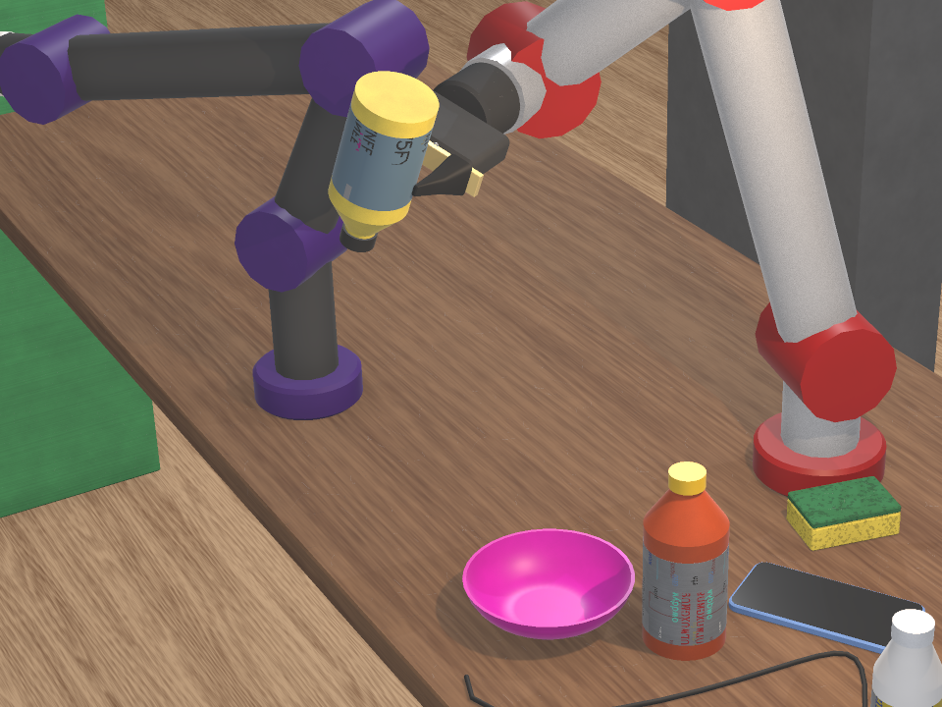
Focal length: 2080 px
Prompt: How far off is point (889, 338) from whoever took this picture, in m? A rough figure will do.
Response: 3.1 metres

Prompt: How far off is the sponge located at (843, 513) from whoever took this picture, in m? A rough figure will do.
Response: 1.8 metres

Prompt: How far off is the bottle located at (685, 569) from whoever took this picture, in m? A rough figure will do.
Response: 1.7 metres

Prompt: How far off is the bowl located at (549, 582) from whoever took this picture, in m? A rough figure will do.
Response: 1.8 metres

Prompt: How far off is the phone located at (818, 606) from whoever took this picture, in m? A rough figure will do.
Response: 1.7 metres

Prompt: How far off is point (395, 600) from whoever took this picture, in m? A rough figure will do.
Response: 1.8 metres

